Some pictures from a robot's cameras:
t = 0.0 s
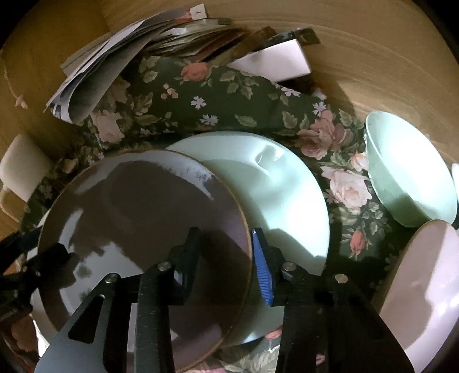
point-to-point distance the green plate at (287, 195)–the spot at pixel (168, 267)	103 mm
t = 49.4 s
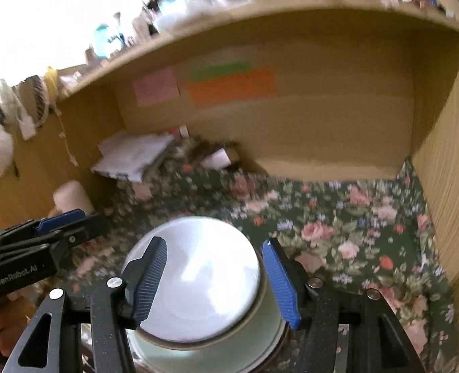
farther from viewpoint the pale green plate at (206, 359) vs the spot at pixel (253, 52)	the spot at pixel (253, 52)
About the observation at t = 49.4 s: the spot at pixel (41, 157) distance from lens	331 mm
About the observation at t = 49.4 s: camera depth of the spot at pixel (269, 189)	474 mm
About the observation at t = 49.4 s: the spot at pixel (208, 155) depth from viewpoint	454 mm
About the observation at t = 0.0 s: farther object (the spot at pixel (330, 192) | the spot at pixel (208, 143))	the spot at pixel (208, 143)
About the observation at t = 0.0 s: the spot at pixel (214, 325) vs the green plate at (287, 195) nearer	the spot at pixel (214, 325)
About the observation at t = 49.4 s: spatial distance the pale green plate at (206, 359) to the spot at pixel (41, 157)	509 mm
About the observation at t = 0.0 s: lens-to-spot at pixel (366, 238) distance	107 mm
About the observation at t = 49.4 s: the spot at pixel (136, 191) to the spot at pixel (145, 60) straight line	298 mm
